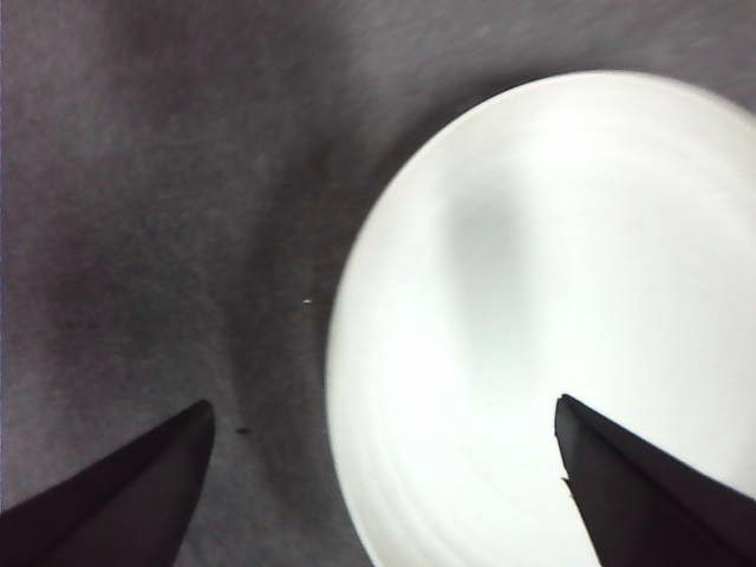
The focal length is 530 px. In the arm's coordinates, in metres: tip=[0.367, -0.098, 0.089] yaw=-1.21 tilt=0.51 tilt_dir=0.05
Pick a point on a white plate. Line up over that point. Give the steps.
White plate: at (555, 295)
Going straight down, the gripper lands at: (366, 396)
Error right in the picture ≈ 0.073 m
Error up in the picture ≈ 0.033 m
Picture right, in the arm's axes = (cos(yaw), sin(yaw)) = (cos(-1.21), sin(-1.21)) = (0.353, -0.936)
Picture up, in the arm's axes = (-sin(yaw), cos(yaw)) = (0.936, 0.353)
Move = error right × picture right + error up × picture up = 0.073 × (0.353, -0.936) + 0.033 × (0.936, 0.353) = (0.057, -0.057) m
Goal = tip + move = (0.367, -0.098) + (0.057, -0.057) = (0.424, -0.155) m
Distance to move = √(0.057² + (-0.057)²) = 0.081 m
Lined up already (within 0.02 m)? 0.081 ≥ 0.02, so no
